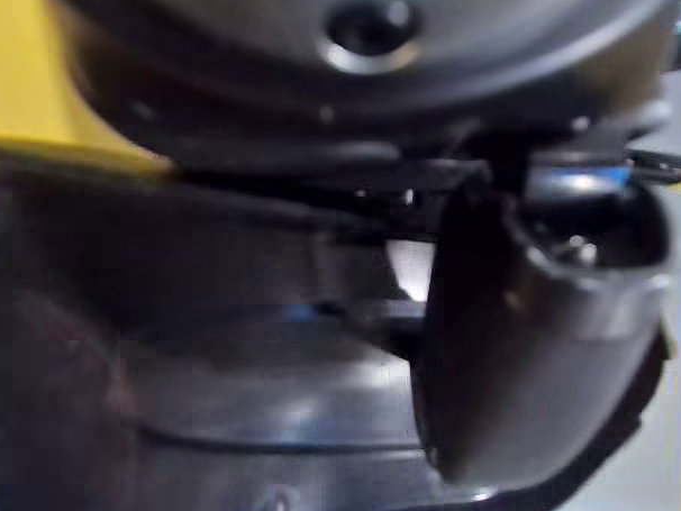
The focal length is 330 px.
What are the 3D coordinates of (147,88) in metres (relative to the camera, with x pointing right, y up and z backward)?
(-0.025, 0.021, -0.044)

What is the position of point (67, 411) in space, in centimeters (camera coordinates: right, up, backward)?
(-6.4, -3.7, -7.9)

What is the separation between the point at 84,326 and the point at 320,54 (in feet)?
0.273

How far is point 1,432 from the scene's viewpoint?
0.070m

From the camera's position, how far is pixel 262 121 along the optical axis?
0.150 ft

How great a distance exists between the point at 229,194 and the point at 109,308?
0.134ft

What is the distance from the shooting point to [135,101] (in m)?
0.047

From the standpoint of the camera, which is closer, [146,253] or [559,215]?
[559,215]

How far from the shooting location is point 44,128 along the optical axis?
11.8 centimetres

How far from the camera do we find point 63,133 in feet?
0.319

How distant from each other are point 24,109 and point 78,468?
0.114 meters

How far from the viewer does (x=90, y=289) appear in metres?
0.080

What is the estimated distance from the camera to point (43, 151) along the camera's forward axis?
0.239ft

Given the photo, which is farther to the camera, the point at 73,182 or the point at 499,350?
the point at 73,182

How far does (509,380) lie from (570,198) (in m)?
0.025

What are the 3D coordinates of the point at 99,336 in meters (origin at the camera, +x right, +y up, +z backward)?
(-0.059, -0.020, -0.083)

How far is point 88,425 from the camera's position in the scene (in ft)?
0.262

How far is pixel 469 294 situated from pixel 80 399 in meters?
0.092

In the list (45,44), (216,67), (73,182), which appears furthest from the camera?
(45,44)

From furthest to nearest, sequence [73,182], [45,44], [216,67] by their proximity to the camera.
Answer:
[45,44] → [73,182] → [216,67]

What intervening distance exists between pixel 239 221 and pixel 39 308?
5.0 cm

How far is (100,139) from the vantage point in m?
0.091

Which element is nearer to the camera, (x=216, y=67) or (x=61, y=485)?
(x=216, y=67)
